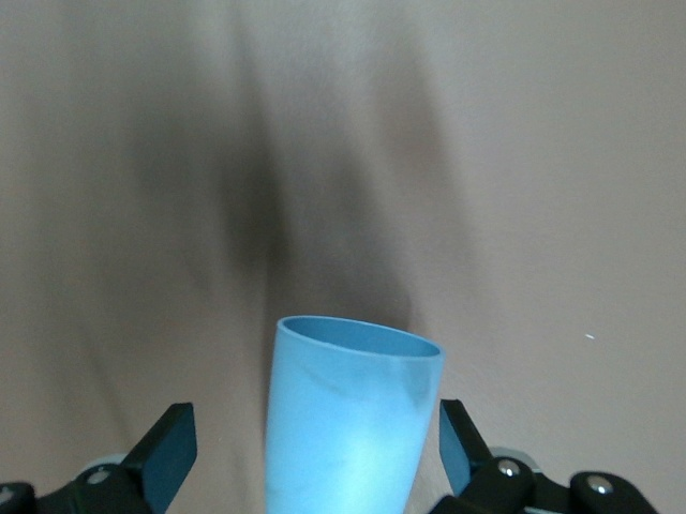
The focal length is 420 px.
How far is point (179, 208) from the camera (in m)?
0.245
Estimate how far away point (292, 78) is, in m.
0.257
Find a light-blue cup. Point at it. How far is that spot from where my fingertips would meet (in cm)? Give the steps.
Where the fingertips would meet: at (318, 409), depth ≈ 16.4 cm
Light-blue cup: at (354, 390), depth ≈ 15.3 cm
Forward = object depth − fingertip depth = 15.3 − 16.4 = -1.1 cm
Right of the fingertips ≈ 1.4 cm
Down from the fingertips ≈ -1.1 cm
Distance = √(forward² + right² + down²) = √((-1.1)² + 1.4² + (-1.1)²) = 2.1 cm
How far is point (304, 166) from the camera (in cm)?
24.7
